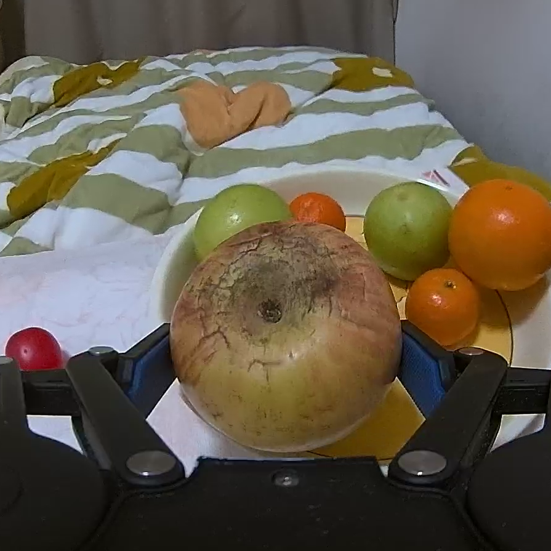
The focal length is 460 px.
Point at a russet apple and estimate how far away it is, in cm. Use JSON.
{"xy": [285, 337], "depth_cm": 11.3}
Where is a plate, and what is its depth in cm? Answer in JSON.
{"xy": [530, 326], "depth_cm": 20.6}
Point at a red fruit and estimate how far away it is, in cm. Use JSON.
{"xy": [33, 348], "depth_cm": 19.2}
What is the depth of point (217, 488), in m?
0.057
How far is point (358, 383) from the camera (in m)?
0.112
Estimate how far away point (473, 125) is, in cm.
98.7
